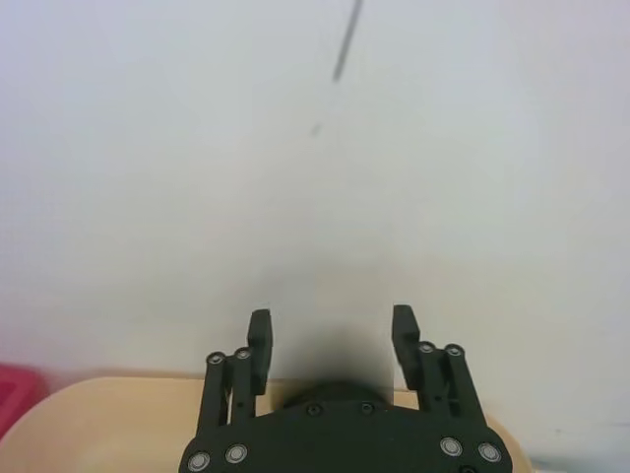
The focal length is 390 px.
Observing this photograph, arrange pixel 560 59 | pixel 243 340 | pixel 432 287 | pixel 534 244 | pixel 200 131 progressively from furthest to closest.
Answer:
pixel 243 340 → pixel 432 287 → pixel 534 244 → pixel 200 131 → pixel 560 59

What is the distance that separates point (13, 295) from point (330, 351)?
0.765 ft

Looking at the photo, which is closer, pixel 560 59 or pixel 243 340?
pixel 560 59

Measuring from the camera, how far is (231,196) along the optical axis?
21.6 cm

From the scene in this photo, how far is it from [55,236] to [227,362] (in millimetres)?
172

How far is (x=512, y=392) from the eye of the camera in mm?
298

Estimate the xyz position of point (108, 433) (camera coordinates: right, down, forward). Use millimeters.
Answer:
(-174, 165, 321)

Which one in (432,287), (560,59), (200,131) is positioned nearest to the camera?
(560,59)

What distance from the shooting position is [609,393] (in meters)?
0.288

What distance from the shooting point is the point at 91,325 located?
11.48 inches

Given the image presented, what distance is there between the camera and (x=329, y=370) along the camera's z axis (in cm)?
30.5

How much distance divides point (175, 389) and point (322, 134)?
229 mm

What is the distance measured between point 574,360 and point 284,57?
0.276m

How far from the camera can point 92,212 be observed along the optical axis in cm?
23.0

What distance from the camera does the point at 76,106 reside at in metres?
0.192

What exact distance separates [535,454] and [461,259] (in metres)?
0.244

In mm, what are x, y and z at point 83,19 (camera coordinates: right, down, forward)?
(-102, -95, 168)

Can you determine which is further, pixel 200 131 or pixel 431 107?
pixel 200 131

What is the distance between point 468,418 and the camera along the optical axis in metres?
0.120

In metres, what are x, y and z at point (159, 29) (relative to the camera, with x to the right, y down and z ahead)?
(-0.068, -0.090, 0.166)

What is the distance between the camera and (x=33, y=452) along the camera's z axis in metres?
0.273

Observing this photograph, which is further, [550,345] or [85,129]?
[550,345]

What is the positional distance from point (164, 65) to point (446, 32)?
123 millimetres
